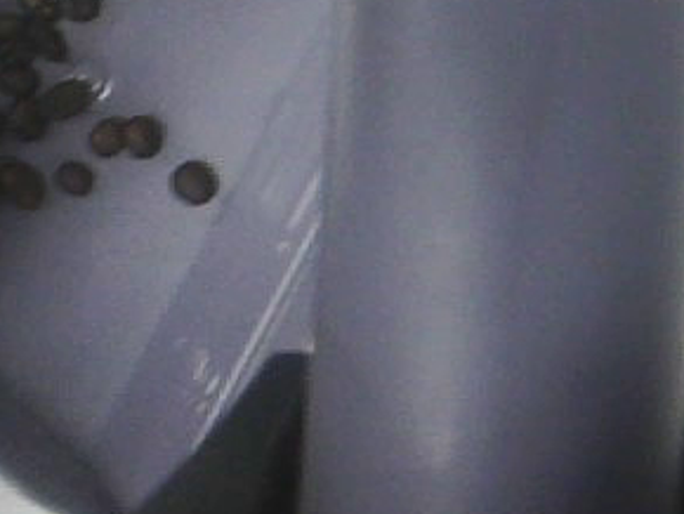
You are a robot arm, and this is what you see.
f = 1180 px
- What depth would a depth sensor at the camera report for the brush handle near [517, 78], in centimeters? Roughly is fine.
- 8 centimetres
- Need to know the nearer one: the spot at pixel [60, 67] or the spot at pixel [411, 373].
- the spot at pixel [411, 373]
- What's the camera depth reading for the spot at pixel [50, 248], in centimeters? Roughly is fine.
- 28 centimetres
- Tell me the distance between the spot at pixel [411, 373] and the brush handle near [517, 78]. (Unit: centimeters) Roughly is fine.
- 2 centimetres
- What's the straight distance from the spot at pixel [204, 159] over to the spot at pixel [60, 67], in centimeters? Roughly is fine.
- 4 centimetres
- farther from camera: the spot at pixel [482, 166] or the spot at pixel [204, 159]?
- the spot at pixel [204, 159]
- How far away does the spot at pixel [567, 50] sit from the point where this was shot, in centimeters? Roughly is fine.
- 8 centimetres
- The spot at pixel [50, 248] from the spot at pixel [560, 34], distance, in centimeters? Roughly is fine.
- 21 centimetres
